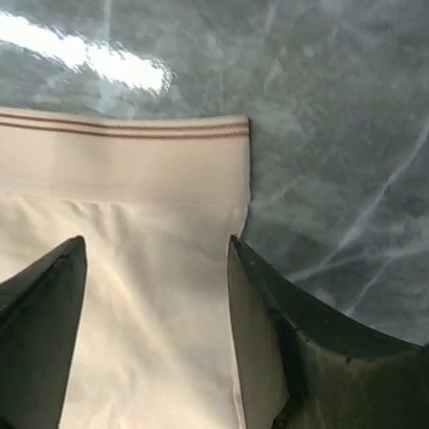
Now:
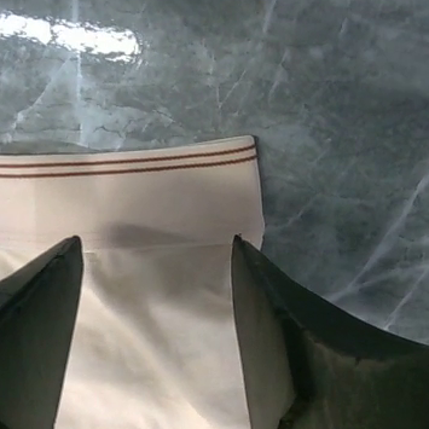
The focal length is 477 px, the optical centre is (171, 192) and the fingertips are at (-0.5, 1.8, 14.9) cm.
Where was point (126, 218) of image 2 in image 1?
[129, 177]
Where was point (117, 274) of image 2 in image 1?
[116, 227]
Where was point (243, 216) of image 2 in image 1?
[232, 187]
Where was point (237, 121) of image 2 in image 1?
[235, 103]
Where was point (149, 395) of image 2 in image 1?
[130, 344]
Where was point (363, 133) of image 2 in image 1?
[343, 125]
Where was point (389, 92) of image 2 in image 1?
[369, 92]
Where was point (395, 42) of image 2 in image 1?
[377, 50]
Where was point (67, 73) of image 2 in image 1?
[95, 49]
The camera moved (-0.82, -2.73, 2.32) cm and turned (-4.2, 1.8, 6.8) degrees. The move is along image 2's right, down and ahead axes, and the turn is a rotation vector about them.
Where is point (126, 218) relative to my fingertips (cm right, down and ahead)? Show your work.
In image 1: (129, 177)
Lens distortion: small
With the camera's turn undone = (129, 177) rotated by (4.2, -1.8, -6.8) degrees = (110, 148)
Shift in y = 148 - 218 = -70 px
Pixels from centre = 148 - 192 = -44 px
Depth = (focal length · move down - pixels from centre · move ahead) / shift = (477 · (-2.73) - (-44) · 2.32) / (-70) = (-1302.21 - (-102.08)) / (-70) = -1200.13 / (-70) = 17.1 cm
Right of the camera = (x - centre x) · depth / focal length = (126 - 171) · 17.1 / 477 = -1.6 cm
Down from the camera = (y - centre y) · depth / focal length = (218 - 192) · 17.1 / 477 = 0.9 cm
From the fingertips = (right, down, depth) - fingertips = (-1.6, 0.9, 17.1) - (-0.5, 1.8, 14.9) = (-1.1, -0.9, 2.2) cm
Would the fingertips close on that exact spot? no
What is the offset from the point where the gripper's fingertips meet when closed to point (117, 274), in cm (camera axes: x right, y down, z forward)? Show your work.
In image 1: (116, 227)
Lens distortion: small
With the camera's turn undone = (116, 227) rotated by (4.2, -1.8, -6.8) degrees = (103, 199)
Shift in y = 199 - 274 = -75 px
Pixels from centre = 199 - 192 = 7 px
Depth = (focal length · move down - pixels from centre · move ahead) / shift = (477 · (-2.73) - 7 · 2.32) / (-75) = (-1302.21 - 16.24) / (-75) = -1318.45 / (-75) = 17.6 cm
Right of the camera = (x - centre x) · depth / focal length = (117 - 171) · 17.6 / 477 = -2.0 cm
Down from the camera = (y - centre y) · depth / focal length = (274 - 192) · 17.6 / 477 = 3.0 cm
From the fingertips = (right, down, depth) - fingertips = (-2.0, 3.0, 17.6) - (-0.5, 1.8, 14.9) = (-1.5, 1.2, 2.7) cm
Would the fingertips close on that exact spot? no
